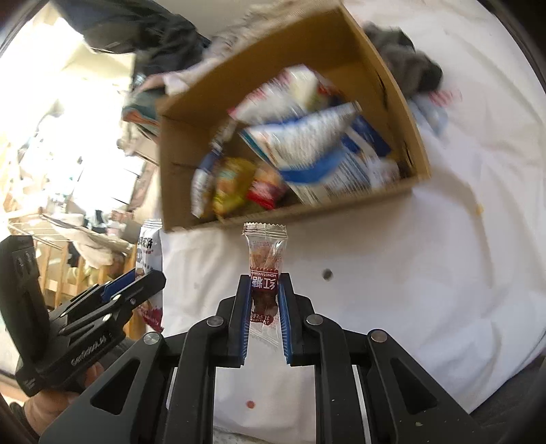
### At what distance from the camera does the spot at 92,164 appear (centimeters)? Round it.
184 cm

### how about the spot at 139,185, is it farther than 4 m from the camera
no

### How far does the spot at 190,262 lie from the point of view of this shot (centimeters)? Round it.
32 cm

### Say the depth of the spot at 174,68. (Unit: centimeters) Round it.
54 cm

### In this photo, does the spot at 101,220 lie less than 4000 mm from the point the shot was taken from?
yes

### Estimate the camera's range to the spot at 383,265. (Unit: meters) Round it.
0.16 m

